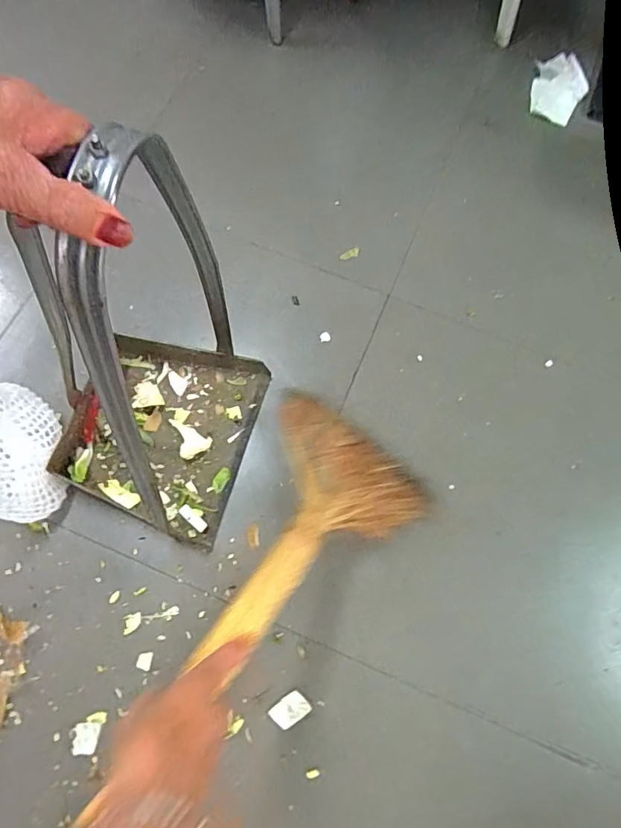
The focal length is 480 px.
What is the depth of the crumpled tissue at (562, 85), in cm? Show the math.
Edges: (560, 52), (560, 127)
Physical size ≈ 17.0 cm
Apparent size = 127 - 52 = 75 px
Depth = focal length · physical size / apparent size = 480 · 17.0 / 75 = 108.8 cm
